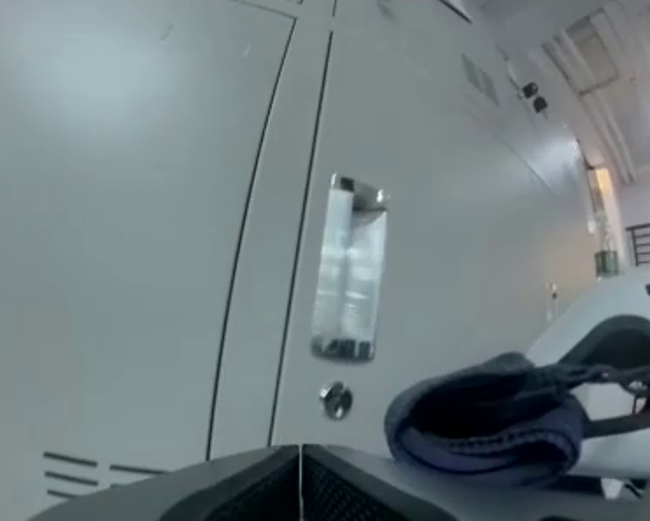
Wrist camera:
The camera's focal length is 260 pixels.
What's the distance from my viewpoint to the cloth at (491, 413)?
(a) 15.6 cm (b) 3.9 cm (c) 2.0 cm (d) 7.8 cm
d
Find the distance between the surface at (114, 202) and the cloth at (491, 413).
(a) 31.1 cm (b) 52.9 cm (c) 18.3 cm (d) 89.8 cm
c
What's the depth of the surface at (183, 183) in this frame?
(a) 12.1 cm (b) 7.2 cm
a
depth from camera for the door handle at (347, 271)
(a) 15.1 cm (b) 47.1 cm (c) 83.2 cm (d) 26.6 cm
a
